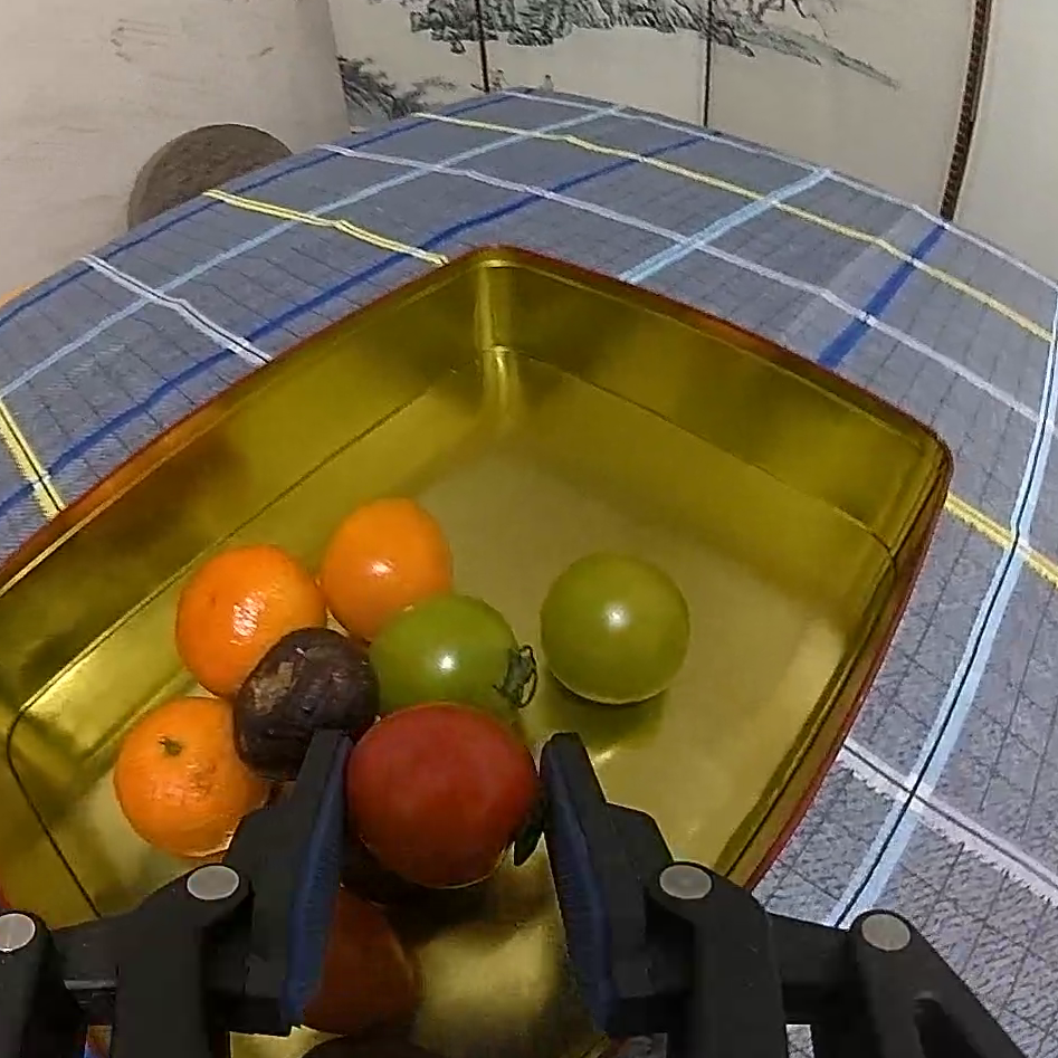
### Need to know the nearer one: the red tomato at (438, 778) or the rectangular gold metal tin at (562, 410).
the red tomato

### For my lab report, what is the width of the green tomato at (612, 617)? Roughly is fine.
35 mm

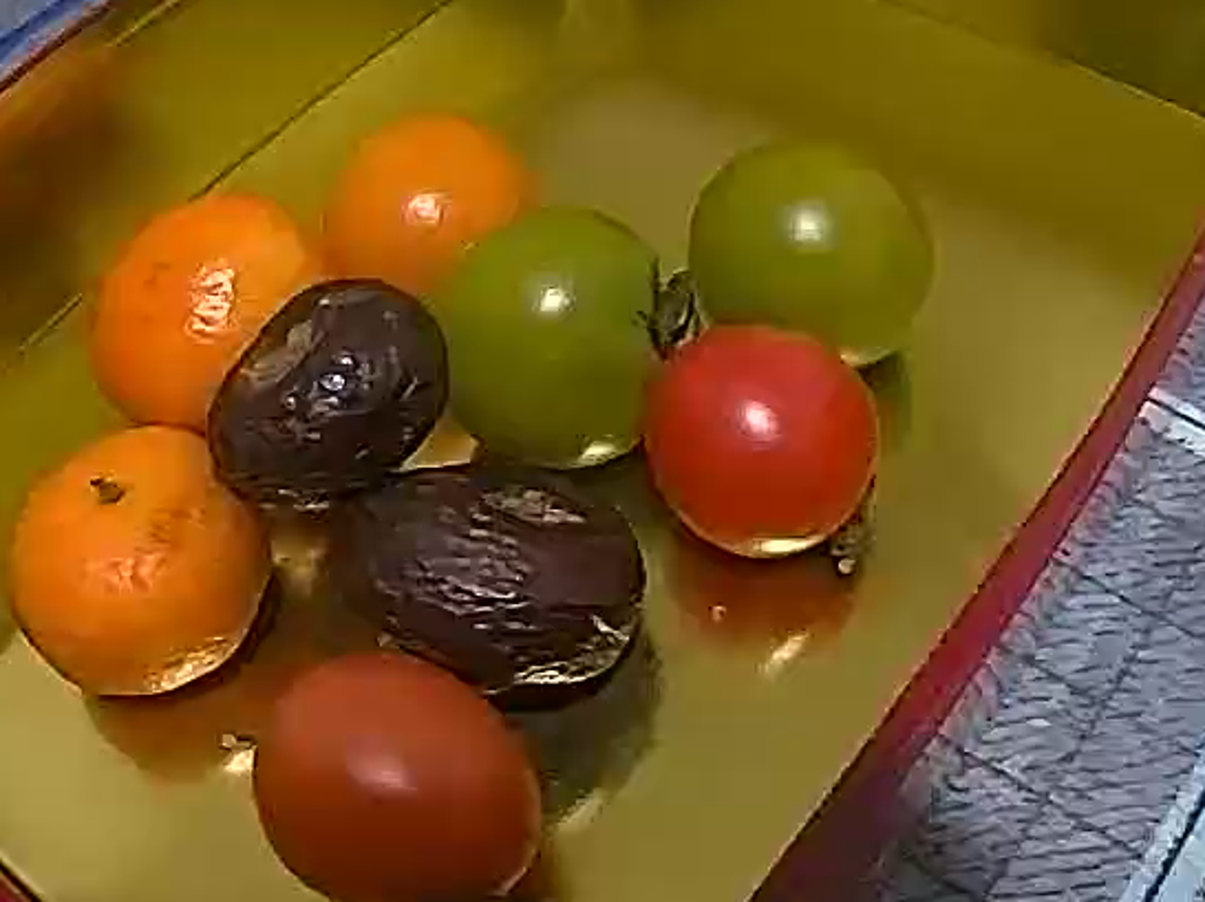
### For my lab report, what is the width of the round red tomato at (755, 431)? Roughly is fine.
31 mm

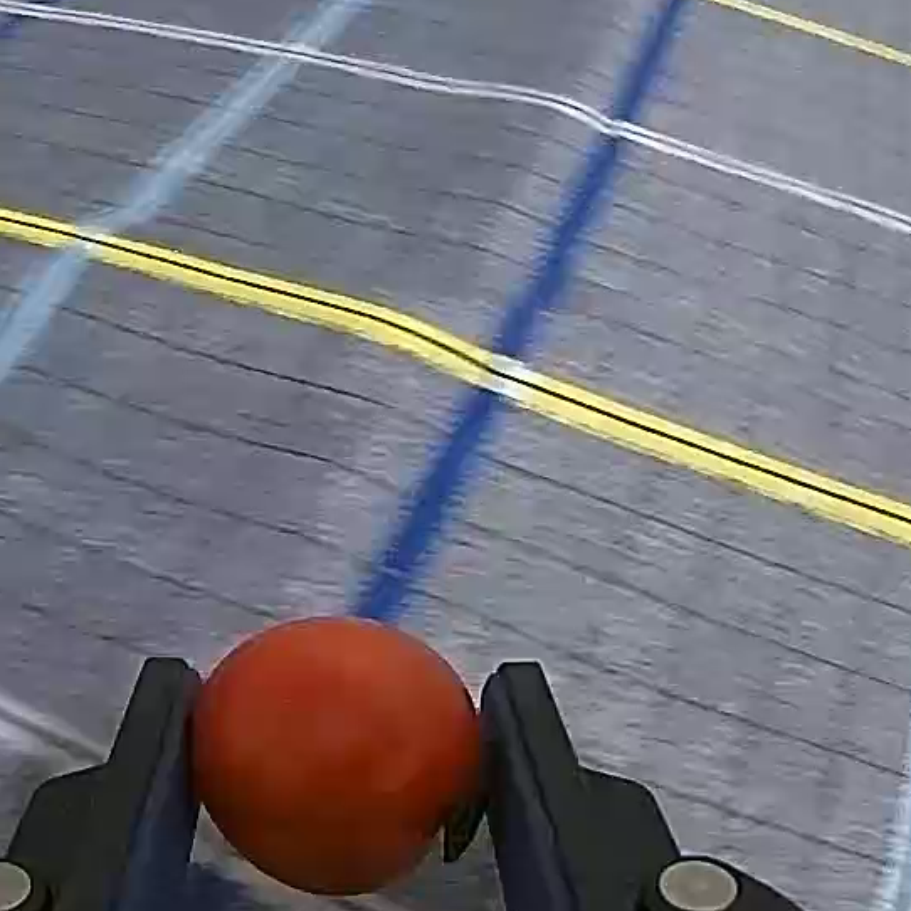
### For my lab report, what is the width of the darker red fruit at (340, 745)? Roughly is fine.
29 mm

